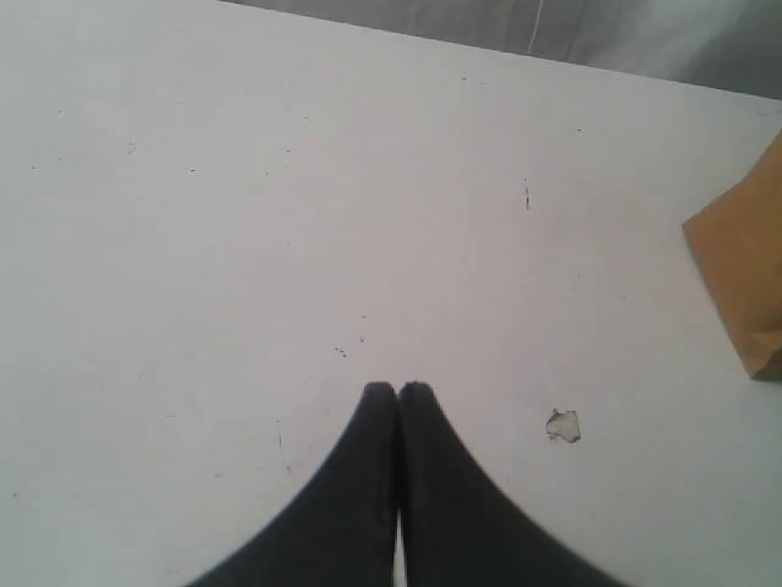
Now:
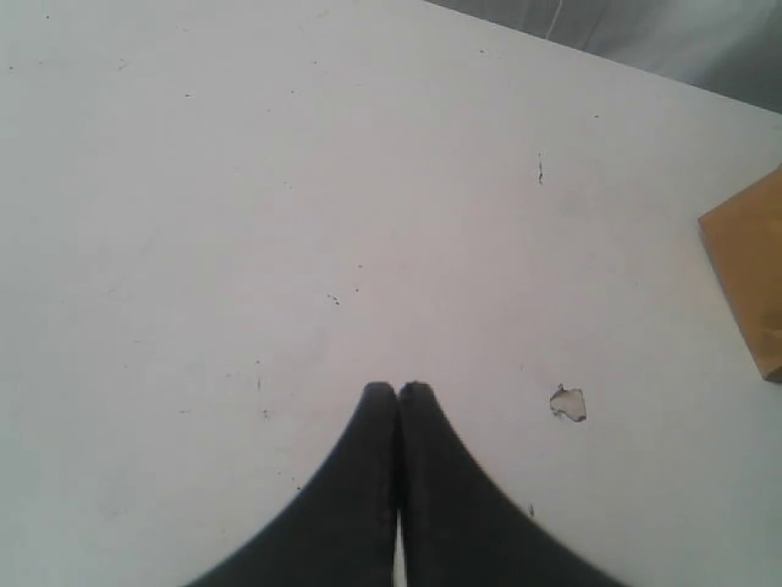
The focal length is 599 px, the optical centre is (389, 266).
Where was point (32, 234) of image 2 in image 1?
[69, 325]
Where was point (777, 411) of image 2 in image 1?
[767, 409]
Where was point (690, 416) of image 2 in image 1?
[681, 424]
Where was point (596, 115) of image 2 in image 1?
[579, 131]
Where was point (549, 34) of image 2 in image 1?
[530, 50]
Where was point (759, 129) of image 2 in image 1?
[743, 120]
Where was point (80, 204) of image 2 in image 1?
[107, 291]
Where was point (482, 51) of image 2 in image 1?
[464, 81]
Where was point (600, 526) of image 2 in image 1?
[599, 540]
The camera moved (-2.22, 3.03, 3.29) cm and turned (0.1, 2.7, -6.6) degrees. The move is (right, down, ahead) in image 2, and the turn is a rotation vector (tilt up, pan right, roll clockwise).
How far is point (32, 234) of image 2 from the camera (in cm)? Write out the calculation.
Match in image 1: (69, 325)
Lens distortion: small
With the camera's turn undone = (69, 325) rotated by (-0.1, -2.7, 6.6) degrees = (27, 288)
Disparity in y = 288 - 234 = 54 px
Pixels from centre = 288 - 266 = 22 px
Depth = (focal length * move down - pixels from centre * move ahead) / disparity = (599 * 3.03 - 22 * 3.29) / 54 = (1814.97 - 72.38) / 54 = 1742.59 / 54 = 32.3 cm
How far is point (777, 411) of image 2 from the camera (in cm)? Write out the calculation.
Match in image 1: (767, 409)
Lens distortion: small
With the camera's turn undone = (767, 409) rotated by (-0.1, -2.7, 6.6) degrees = (711, 446)
Disparity in x = 711 - 777 = -66 px
Pixels from centre = 711 - 389 = 322 px
Depth = (focal length * move right - pixels from centre * move ahead) / disparity = (599 * (-2.22) - 322 * 3.29) / (-66) = (-1329.78 - 1059.38) / (-66) = -2389.16 / (-66) = 36.2 cm
